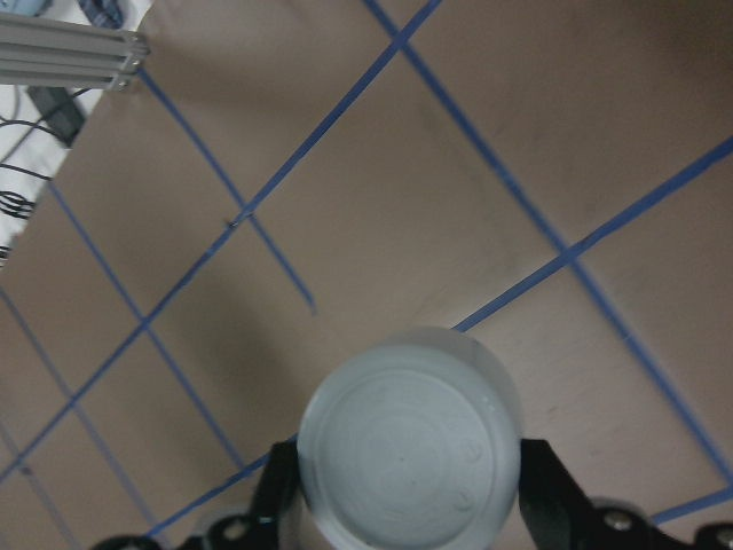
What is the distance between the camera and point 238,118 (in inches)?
22.37

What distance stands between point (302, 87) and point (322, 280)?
0.197 meters

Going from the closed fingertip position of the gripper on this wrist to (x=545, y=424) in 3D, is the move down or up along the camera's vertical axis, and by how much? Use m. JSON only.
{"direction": "down", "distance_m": 0.084}

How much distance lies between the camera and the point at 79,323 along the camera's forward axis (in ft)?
2.555

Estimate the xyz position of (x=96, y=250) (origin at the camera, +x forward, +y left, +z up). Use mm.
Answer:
(722, 369, 34)

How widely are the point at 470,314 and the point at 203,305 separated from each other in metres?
0.338

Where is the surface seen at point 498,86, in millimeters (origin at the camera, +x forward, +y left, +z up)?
(446, -109, 158)

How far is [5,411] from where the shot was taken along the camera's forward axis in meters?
0.932

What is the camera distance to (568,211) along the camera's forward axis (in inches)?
17.61

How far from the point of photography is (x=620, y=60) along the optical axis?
1.323 feet

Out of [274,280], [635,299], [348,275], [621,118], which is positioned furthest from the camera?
[274,280]

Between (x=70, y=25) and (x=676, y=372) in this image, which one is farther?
(x=70, y=25)

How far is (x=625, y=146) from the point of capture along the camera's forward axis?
41.7 cm

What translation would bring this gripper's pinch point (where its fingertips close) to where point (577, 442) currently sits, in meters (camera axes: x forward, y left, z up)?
(0.334, -0.182, -0.098)

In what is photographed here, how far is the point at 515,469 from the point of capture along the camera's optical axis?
0.139 metres

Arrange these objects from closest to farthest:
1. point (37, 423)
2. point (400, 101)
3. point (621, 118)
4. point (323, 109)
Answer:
1. point (621, 118)
2. point (400, 101)
3. point (323, 109)
4. point (37, 423)

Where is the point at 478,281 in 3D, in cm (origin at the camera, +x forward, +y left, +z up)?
(49.7, -10.2, -0.6)

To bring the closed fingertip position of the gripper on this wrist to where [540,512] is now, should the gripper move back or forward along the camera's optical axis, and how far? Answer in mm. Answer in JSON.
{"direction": "back", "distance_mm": 26}

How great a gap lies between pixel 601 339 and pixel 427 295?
6.33 inches

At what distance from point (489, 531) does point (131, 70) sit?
2.092 ft

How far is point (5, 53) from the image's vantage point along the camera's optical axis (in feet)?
1.620

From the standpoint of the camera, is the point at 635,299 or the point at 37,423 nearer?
the point at 635,299

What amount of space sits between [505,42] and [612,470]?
0.388 meters

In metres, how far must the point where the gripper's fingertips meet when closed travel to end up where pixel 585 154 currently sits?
0.352

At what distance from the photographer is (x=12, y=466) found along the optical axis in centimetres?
97.3

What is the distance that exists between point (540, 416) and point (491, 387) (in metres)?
0.396

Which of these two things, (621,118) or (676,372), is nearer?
(621,118)
